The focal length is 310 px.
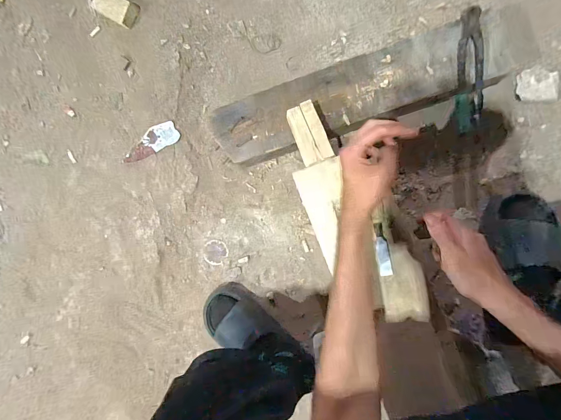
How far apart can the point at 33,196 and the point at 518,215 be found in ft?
3.354

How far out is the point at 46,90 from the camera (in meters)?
0.701

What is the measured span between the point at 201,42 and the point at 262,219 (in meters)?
0.415

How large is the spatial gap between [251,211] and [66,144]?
1.531 ft

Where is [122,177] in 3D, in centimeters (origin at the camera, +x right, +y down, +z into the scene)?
(-35.7, -7.3, 67.8)

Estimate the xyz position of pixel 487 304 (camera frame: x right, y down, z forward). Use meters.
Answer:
(0.244, 0.112, 0.382)

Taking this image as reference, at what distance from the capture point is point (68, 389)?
69.4 centimetres

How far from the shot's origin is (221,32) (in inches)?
26.49

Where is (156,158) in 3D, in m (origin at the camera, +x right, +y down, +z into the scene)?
(-0.273, -0.113, 0.667)

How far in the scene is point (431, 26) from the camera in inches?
24.51

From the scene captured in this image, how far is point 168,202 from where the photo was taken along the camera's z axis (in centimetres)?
67.0

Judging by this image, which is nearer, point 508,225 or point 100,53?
point 508,225

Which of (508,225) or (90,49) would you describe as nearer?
(508,225)

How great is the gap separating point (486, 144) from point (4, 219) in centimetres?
106.6

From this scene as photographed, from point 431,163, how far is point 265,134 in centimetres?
33.2

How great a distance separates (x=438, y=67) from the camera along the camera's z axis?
552 millimetres

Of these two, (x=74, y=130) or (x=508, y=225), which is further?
(x=74, y=130)

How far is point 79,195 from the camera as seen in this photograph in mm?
701

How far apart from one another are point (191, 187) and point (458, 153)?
541 millimetres

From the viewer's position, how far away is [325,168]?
0.514m

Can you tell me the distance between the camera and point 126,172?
677 millimetres
